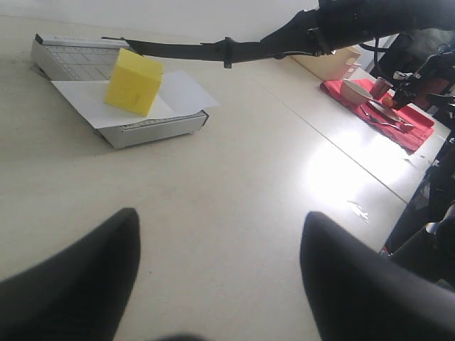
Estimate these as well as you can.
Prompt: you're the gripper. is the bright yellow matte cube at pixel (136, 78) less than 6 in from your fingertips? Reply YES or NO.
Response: NO

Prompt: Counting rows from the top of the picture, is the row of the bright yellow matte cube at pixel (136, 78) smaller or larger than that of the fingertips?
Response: smaller

